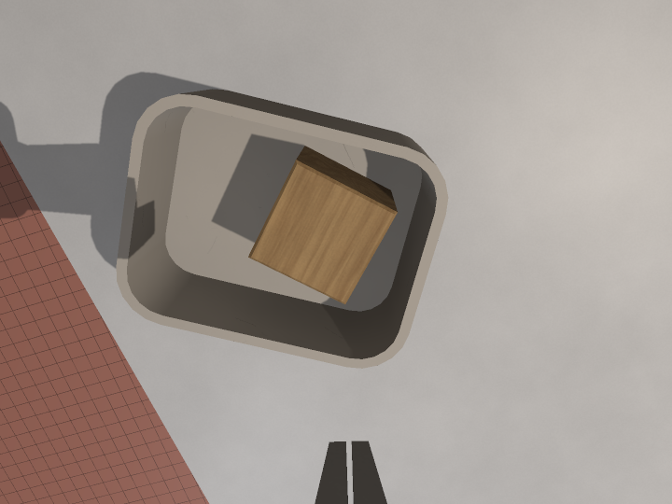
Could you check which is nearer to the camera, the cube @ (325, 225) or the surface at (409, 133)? The cube @ (325, 225) sits closer.
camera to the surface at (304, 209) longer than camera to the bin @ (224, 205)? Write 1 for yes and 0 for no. 0
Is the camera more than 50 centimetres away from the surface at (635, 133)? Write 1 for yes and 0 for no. 0
